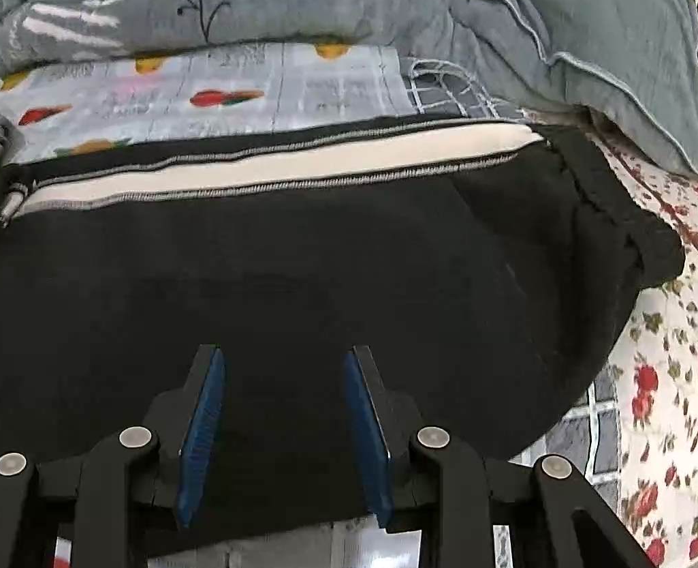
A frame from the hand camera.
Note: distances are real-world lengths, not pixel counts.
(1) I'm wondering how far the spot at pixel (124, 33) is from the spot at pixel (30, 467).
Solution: About 21.8in.
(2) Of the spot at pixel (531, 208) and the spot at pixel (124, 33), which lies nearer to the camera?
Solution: The spot at pixel (531, 208).
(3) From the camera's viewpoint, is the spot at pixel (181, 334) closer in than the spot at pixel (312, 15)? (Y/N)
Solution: Y.
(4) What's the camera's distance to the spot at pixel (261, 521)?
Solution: About 5.8in.
